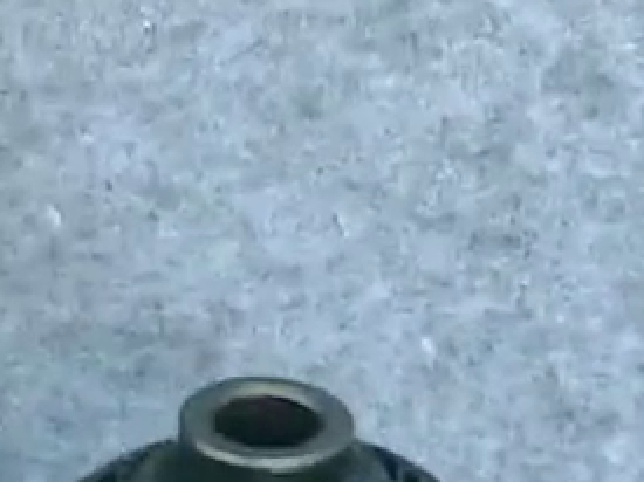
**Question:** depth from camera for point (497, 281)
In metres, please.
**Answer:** 0.158 metres.

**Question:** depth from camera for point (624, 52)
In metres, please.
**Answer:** 0.162 metres.

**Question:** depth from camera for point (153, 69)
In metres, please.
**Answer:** 0.173 metres.

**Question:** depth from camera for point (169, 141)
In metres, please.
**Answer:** 0.170 metres.

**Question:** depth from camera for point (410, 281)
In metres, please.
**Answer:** 0.160 metres.

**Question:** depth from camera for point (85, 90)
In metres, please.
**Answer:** 0.174 metres.

